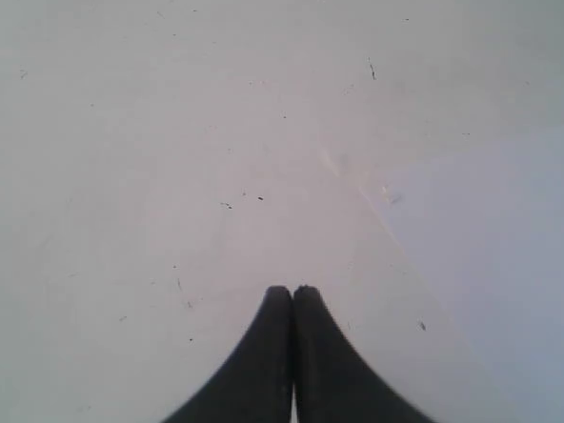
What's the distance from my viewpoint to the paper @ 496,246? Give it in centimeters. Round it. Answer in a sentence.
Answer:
From where the picture was taken, the paper @ 496,246 is about 31 centimeters away.
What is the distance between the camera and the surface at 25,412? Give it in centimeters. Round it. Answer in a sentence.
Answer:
The surface at 25,412 is at a depth of 24 centimeters.
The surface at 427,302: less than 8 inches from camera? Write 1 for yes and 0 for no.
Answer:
0
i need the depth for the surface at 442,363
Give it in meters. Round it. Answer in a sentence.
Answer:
The surface at 442,363 sits 0.25 meters from the camera.
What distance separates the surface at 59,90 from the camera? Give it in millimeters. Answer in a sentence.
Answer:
The distance between the lens and the surface at 59,90 is 421 millimeters.
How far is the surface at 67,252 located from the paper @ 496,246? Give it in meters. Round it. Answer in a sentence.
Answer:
The surface at 67,252 and the paper @ 496,246 are 0.27 meters apart.
